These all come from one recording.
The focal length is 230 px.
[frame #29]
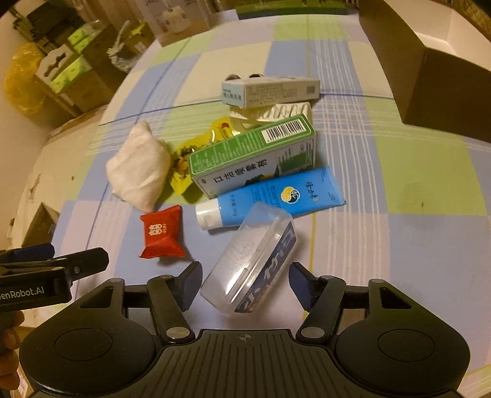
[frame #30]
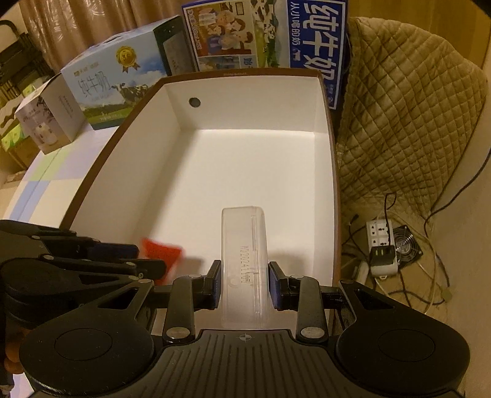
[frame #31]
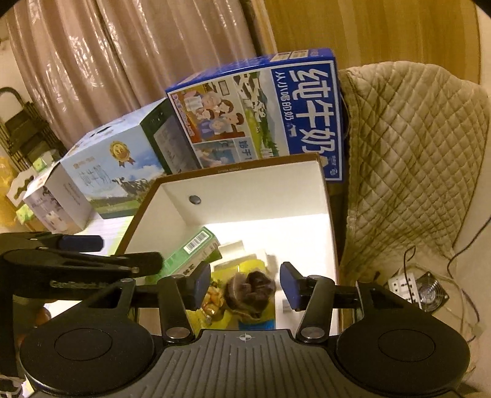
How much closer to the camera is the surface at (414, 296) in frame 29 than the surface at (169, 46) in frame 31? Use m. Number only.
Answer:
0.821
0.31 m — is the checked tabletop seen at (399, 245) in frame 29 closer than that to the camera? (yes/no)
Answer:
Yes.
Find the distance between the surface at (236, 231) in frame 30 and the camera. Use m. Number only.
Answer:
0.137
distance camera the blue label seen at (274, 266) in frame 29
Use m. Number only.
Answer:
0.168
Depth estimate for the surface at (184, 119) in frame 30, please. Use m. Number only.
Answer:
0.374
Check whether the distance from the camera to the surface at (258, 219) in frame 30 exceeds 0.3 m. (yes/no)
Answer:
No.
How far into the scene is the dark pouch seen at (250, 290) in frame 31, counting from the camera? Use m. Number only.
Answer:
0.229
